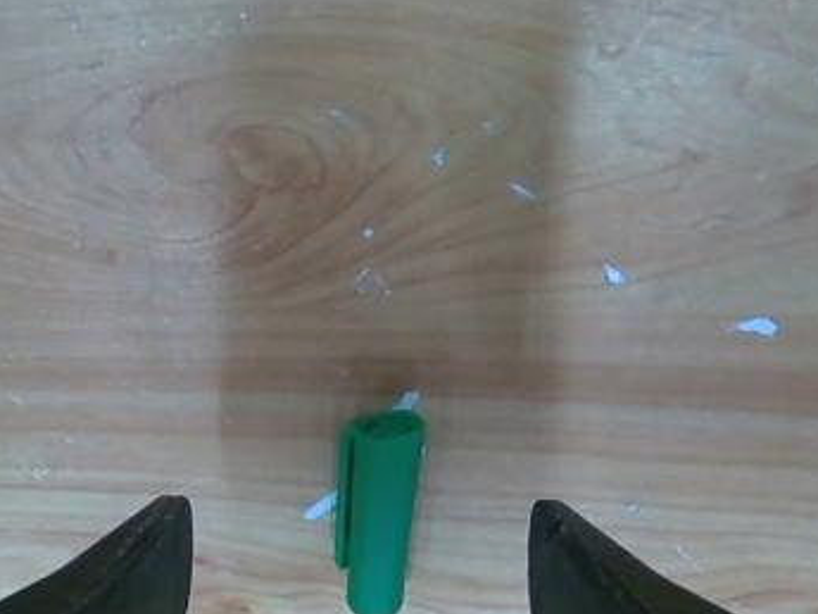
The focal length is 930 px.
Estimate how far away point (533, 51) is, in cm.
13.4
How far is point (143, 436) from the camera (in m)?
0.17
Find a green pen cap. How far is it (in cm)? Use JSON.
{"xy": [381, 512], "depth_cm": 16.3}
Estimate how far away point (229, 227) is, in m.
0.15
